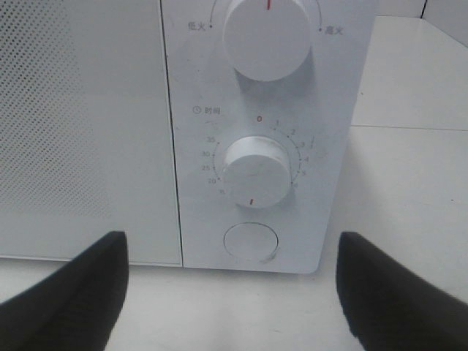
A grasp on the round button @ [251, 241] requires a jaw opening of about 35 millimeters.
The span of the timer knob @ [256, 167] from edge to edge is 34 millimeters.
Of the timer knob @ [256, 167] and the round button @ [251, 241], the shallower in depth is the timer knob.
The microwave is at a depth of 193 millimeters.
